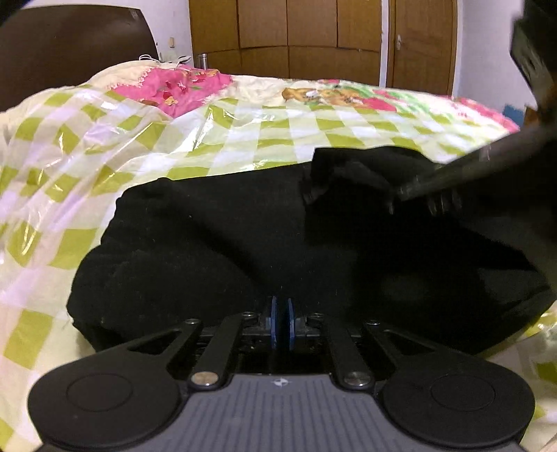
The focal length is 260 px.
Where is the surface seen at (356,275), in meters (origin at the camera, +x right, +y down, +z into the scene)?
(0.048, 0.021, 0.163)

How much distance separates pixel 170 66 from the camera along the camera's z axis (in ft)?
2.950

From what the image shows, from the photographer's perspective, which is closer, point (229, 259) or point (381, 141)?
point (229, 259)

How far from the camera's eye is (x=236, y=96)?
2.355 feet

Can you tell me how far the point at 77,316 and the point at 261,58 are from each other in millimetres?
2317

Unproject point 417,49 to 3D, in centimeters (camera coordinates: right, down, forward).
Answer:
(148.8, -212.7, 198.2)

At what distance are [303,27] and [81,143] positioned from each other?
6.911 feet

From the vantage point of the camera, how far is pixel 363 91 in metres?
0.766

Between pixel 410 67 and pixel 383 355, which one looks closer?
pixel 383 355

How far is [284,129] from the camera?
1.436 feet

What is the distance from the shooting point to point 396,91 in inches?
34.18

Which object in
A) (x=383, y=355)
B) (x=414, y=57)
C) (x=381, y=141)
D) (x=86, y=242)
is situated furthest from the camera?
(x=414, y=57)

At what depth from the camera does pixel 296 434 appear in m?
0.042

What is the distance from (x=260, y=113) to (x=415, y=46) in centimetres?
282.5

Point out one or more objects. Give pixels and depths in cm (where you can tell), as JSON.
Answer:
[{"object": "dark headboard", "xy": [70, 45]}, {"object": "black pants", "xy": [243, 243], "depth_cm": 17.7}, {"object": "bed cover", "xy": [243, 128], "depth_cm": 44.0}]

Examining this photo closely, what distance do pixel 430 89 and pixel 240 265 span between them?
129.18 inches

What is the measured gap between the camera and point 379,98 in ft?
2.200

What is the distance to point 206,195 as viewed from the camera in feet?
0.710
